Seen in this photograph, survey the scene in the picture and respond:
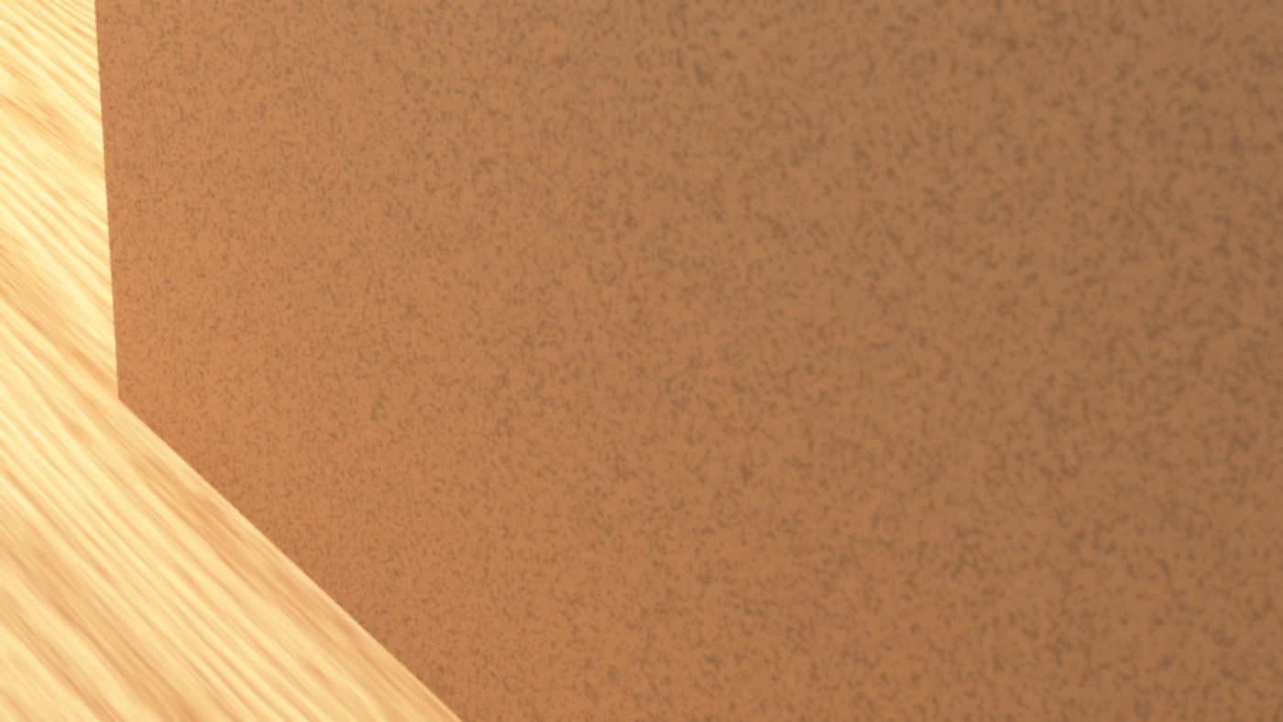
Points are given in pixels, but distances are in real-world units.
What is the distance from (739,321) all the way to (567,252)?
0.118ft

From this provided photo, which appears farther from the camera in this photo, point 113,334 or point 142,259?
point 113,334

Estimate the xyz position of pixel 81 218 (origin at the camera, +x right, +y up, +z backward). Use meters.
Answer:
(-0.117, 0.030, -0.541)

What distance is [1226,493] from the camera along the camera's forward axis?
244mm

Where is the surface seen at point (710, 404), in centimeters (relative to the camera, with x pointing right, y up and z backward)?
(0.8, -0.5, -31.3)

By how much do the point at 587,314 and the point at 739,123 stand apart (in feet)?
0.15

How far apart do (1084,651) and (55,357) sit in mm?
270

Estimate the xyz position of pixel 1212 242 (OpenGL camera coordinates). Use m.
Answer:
(0.052, 0.011, -0.238)

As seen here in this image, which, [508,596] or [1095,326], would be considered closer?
[1095,326]

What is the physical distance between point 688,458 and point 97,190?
10.57 inches

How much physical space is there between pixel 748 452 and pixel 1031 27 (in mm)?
76

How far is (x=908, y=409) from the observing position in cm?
28.1

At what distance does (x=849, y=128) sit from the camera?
278mm

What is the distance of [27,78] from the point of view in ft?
2.00

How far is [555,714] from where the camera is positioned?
0.36 metres

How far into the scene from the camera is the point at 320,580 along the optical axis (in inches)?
16.49

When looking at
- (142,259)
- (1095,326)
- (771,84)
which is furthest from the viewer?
(142,259)

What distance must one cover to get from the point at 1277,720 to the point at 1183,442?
0.091ft

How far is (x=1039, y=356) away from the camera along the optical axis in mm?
261

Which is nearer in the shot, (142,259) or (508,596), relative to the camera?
(508,596)

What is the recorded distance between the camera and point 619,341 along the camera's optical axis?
32.6 centimetres

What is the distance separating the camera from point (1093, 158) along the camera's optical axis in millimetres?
248

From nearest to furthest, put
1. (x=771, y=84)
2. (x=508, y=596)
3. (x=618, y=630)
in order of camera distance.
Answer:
(x=771, y=84) → (x=618, y=630) → (x=508, y=596)
